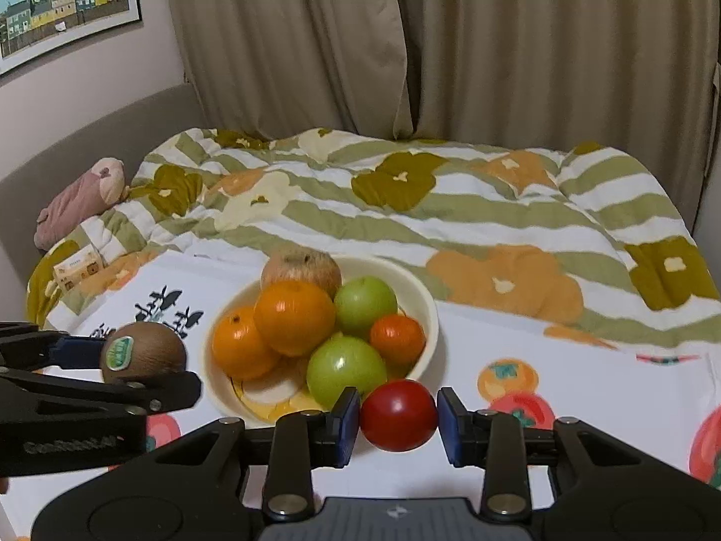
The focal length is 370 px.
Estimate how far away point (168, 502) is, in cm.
5.0
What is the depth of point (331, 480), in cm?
22.9
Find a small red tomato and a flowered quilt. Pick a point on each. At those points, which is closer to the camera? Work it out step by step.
Small red tomato: at (399, 414), depth ≈ 13.0 cm
Flowered quilt: at (574, 240), depth ≈ 65.0 cm
Comparison: 13.0 < 65.0
Closer: small red tomato
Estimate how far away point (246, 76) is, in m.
1.289
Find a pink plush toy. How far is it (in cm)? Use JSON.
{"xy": [96, 190], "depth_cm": 85.2}
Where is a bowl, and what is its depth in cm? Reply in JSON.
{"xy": [280, 393], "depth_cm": 27.8}
